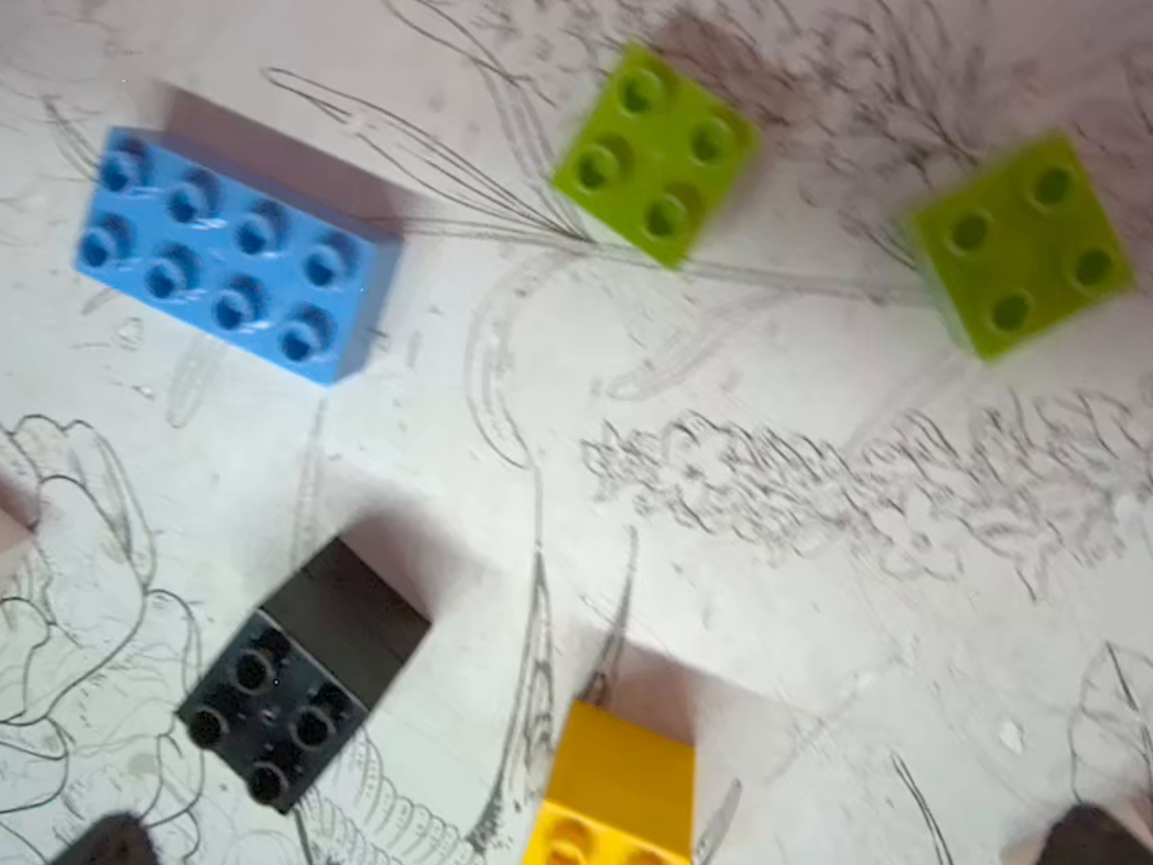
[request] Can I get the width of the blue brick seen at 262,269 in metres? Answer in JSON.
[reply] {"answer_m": 0.031}
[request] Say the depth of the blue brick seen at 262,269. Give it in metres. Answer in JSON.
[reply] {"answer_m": 0.195}
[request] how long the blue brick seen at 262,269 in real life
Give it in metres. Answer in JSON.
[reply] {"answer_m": 0.066}
